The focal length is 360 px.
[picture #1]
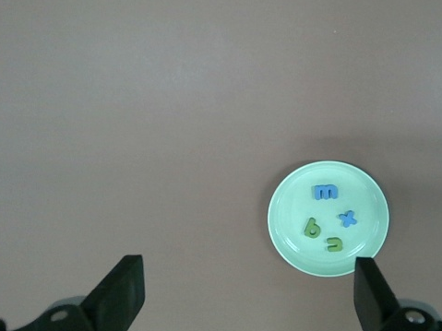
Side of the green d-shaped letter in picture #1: right.
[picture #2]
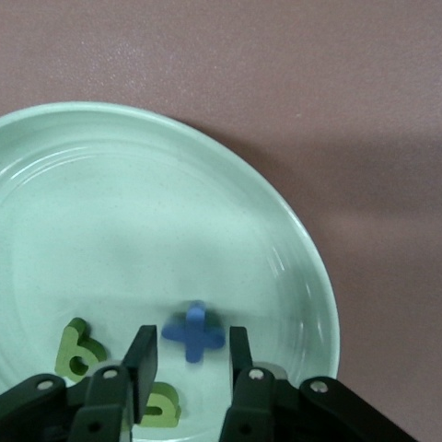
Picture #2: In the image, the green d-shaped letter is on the left.
